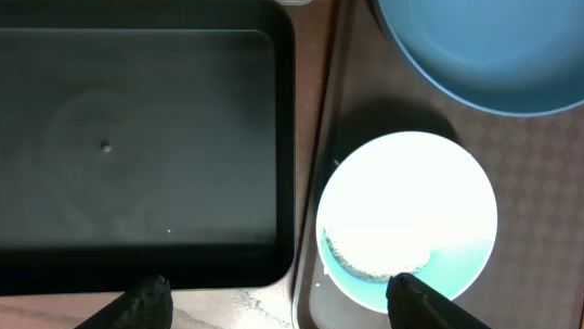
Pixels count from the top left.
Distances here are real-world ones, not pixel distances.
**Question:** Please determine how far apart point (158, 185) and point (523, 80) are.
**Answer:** Best guess: 28.2 centimeters.

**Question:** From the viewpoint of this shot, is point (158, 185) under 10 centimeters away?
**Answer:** no

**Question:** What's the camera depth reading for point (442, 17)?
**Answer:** Around 26.7 centimeters.

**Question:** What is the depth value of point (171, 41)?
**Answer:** About 25.0 centimeters from the camera.

